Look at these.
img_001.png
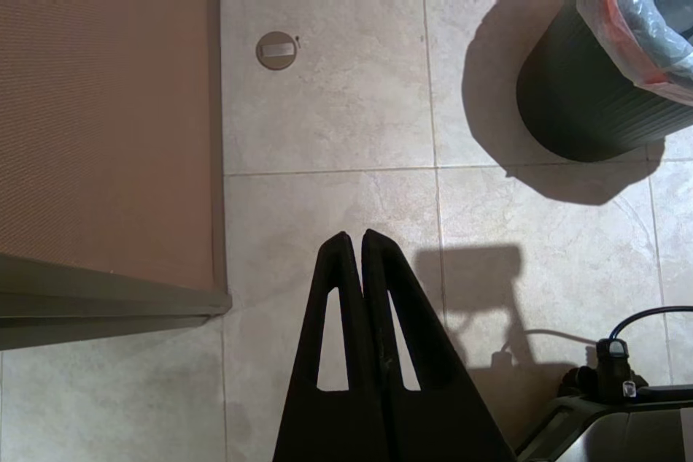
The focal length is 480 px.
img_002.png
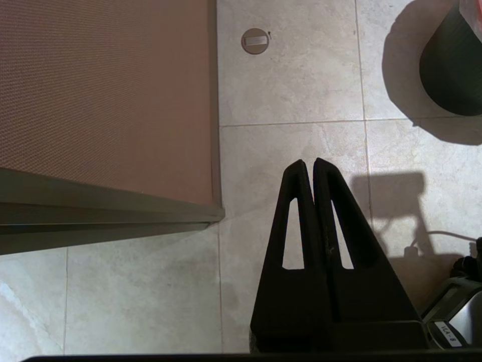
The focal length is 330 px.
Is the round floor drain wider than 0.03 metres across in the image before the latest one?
Yes.

